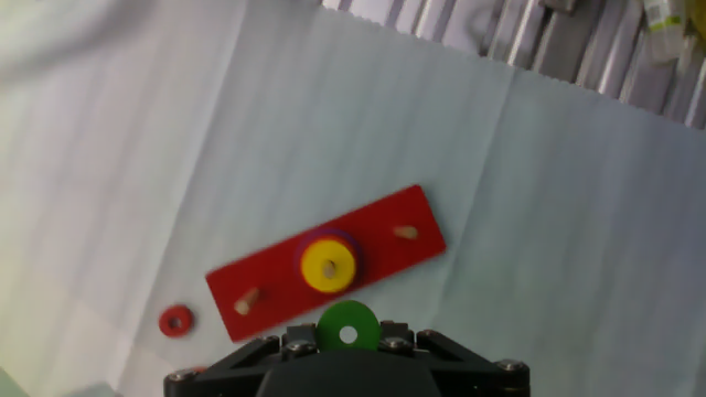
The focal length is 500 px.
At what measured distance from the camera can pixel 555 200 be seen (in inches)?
15.90

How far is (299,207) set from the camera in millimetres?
389

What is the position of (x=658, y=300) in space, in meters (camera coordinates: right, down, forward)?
(0.246, 0.087, 0.408)

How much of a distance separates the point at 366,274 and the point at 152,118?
7.98 inches

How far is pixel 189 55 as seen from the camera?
386 millimetres

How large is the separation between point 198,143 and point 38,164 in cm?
11.8

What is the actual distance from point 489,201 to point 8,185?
368mm

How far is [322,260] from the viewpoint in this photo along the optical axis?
0.35 metres

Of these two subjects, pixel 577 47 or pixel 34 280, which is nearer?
pixel 34 280

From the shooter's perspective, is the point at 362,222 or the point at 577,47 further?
the point at 577,47

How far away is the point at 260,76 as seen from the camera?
39.0 cm

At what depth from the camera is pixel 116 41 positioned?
382mm

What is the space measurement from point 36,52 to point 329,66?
22.0 centimetres

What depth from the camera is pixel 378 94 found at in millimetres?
396

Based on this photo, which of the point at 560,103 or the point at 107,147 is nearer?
the point at 107,147

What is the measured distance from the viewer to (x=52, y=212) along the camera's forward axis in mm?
376

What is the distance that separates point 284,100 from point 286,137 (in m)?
0.03

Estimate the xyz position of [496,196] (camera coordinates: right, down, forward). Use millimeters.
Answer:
(113, 2, 401)

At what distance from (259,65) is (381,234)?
16.2 centimetres

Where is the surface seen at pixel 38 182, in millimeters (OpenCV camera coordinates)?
(-239, -9, 376)

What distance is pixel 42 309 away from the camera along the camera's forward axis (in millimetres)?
374
